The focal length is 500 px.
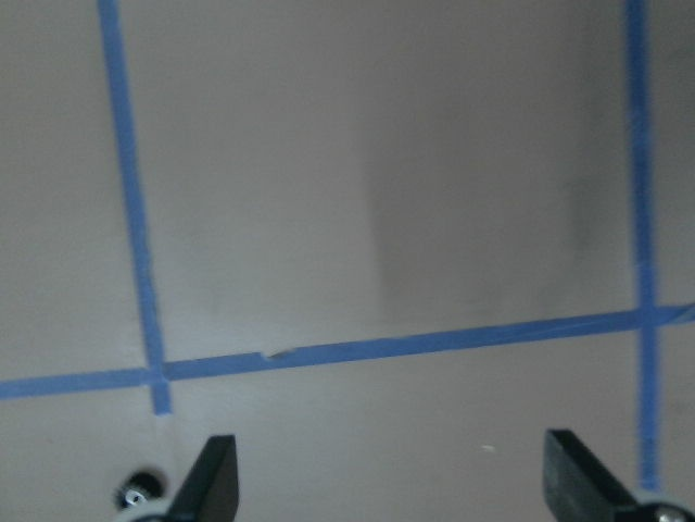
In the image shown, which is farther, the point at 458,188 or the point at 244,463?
the point at 244,463

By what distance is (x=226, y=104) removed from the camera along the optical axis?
240mm

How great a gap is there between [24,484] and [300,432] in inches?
6.01

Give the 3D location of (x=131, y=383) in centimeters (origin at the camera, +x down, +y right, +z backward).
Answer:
(6.5, -11.4, -25.8)

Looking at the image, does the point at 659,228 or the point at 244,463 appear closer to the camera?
the point at 659,228

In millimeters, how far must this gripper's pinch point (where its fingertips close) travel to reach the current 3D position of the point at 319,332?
99

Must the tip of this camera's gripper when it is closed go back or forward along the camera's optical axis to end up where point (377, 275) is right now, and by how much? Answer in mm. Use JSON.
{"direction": "forward", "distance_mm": 88}

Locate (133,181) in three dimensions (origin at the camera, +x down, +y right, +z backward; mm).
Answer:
(-37, -108, -246)

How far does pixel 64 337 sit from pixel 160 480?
89mm

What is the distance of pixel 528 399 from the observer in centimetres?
25.3

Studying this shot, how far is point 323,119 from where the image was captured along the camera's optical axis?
0.785 feet

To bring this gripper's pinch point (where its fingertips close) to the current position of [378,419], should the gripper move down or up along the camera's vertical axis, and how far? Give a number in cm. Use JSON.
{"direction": "down", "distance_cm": 2.3}

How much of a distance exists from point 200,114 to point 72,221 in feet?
0.275

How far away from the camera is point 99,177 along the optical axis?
0.246m

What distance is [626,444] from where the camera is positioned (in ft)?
0.834

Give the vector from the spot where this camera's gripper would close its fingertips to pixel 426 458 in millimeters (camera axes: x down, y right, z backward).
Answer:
(43, 26, -99)

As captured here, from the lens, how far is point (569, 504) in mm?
128

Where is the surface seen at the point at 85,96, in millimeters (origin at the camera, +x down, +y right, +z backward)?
(-78, -130, -241)

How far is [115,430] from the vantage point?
262mm

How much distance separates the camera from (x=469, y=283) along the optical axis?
247 millimetres

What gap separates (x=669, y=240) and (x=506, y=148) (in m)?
0.091

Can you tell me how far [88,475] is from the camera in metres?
0.265

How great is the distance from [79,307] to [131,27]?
13.9 centimetres

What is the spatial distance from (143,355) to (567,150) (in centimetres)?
23.2
